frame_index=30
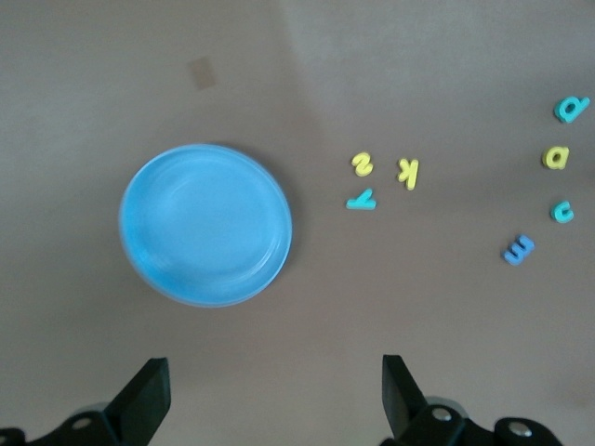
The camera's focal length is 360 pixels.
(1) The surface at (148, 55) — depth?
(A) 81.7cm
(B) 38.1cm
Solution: B
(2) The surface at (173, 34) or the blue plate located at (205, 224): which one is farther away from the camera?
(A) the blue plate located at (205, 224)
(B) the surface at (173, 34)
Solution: A
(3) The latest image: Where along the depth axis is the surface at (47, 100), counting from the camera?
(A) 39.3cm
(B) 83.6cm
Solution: A
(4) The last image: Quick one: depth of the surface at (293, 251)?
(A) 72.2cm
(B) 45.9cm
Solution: B
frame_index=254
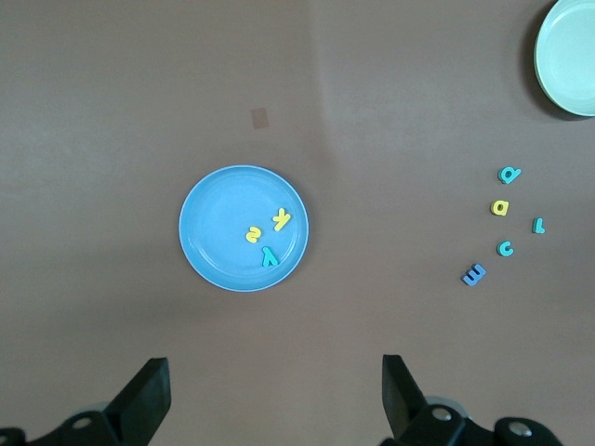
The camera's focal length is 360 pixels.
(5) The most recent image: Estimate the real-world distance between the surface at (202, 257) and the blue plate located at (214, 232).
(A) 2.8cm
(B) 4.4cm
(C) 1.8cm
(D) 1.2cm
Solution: B
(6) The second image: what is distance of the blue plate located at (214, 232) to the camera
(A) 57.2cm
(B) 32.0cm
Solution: A
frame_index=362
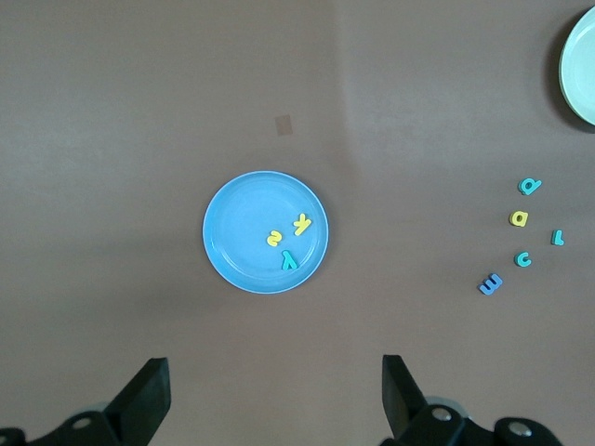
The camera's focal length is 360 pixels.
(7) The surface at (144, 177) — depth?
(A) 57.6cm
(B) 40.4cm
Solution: A
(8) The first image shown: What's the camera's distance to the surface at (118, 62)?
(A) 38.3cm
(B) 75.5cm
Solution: A
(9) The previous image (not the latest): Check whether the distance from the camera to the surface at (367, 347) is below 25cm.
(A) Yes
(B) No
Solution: B
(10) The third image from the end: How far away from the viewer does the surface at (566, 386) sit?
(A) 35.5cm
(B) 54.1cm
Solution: B
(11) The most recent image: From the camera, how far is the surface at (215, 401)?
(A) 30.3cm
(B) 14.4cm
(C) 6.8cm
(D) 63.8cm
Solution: D
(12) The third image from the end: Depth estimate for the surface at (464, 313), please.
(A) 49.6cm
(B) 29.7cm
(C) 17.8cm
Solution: A
